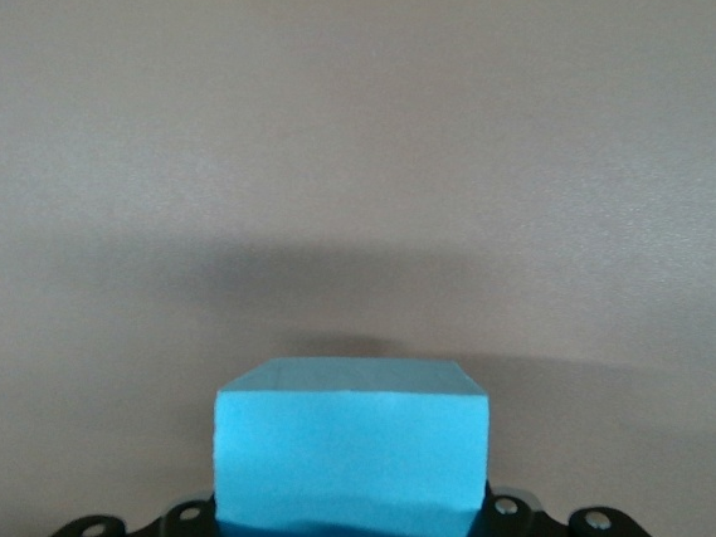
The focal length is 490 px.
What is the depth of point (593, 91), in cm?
20.5
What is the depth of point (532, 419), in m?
0.21
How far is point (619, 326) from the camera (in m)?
0.21
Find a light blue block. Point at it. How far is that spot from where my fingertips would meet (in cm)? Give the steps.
Where the fingertips would meet: pixel (360, 457), depth ≈ 16.4 cm
Light blue block: pixel (349, 460), depth ≈ 10.8 cm
Forward = object depth − fingertip depth = 10.8 − 16.4 = -5.6 cm
Right of the fingertips ≈ 0.1 cm
Down from the fingertips ≈ -2.0 cm
Straight-line distance = √(forward² + right² + down²) = √((-5.6)² + 0.1² + (-2.0)²) = 5.9 cm
